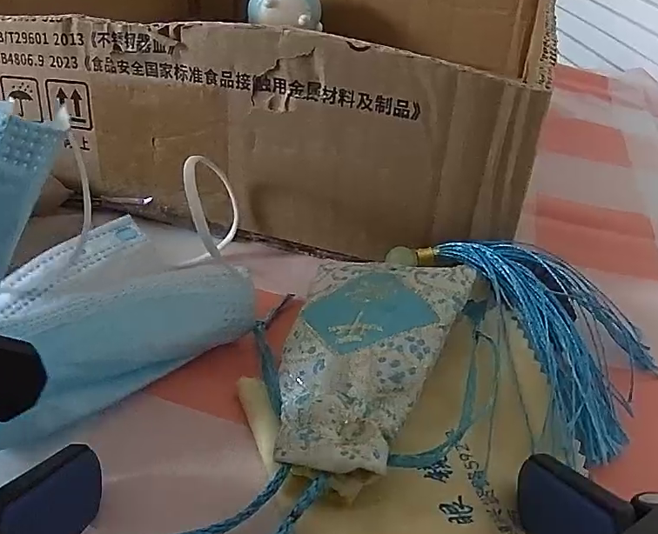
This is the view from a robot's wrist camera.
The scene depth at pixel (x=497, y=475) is 15.0 cm.
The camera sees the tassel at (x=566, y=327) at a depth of 17.4 cm.
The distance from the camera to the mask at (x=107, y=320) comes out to 16.5 cm.
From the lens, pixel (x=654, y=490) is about 15.4 cm away.
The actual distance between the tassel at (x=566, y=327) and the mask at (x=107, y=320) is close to 12.6 cm.
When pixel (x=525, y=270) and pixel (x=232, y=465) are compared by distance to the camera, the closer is pixel (x=232, y=465).
